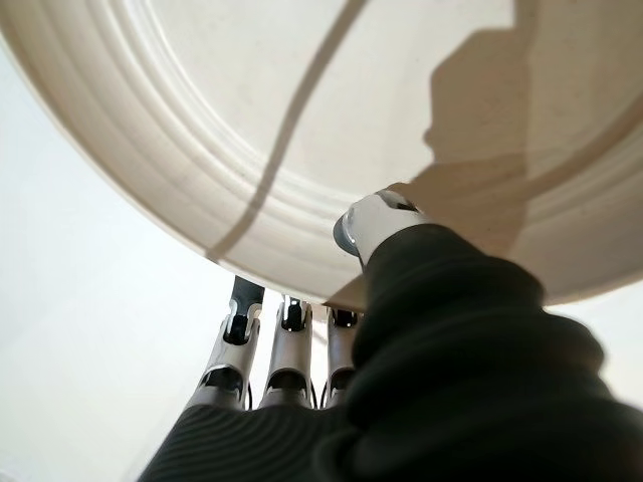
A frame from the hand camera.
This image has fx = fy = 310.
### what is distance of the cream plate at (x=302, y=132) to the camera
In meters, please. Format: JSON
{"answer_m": 0.114}

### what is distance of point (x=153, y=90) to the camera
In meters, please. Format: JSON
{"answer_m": 0.105}

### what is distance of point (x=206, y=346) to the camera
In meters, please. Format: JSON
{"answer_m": 0.187}

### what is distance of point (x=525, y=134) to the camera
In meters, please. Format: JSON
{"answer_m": 0.104}

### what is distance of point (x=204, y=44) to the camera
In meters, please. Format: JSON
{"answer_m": 0.101}

